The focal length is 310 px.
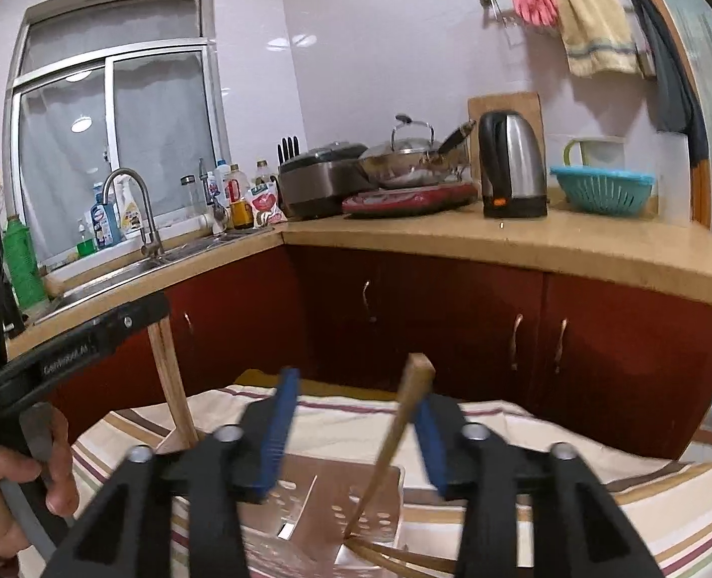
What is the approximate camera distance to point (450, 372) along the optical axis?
0.610 meters

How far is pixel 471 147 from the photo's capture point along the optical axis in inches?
35.62

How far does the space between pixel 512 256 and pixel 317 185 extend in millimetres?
692

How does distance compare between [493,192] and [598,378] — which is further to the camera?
[493,192]

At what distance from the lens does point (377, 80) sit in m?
1.095

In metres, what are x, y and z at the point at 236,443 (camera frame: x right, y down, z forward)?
(-0.033, 0.042, 0.072)

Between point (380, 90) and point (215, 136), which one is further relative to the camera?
point (215, 136)

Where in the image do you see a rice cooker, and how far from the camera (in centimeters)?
(319, 173), 93.3 centimeters

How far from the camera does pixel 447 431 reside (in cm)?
8.0

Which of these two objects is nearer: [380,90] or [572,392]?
[572,392]

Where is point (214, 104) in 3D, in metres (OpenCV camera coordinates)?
(-0.719, -0.952, 1.253)

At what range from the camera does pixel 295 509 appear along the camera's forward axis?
214mm

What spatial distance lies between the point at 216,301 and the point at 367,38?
1239 millimetres

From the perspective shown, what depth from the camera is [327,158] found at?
0.927 meters

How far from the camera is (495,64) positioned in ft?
2.443

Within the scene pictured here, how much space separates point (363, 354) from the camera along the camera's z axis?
0.819m

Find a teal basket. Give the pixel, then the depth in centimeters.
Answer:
(601, 189), 49.2 centimeters

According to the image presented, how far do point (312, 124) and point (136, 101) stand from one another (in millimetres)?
972

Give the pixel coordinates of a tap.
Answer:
(149, 224)

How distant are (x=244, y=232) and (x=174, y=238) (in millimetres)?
377

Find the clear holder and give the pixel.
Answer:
(298, 526)

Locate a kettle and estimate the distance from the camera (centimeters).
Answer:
[512, 164], 51.8 centimeters

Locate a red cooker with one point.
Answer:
(409, 200)
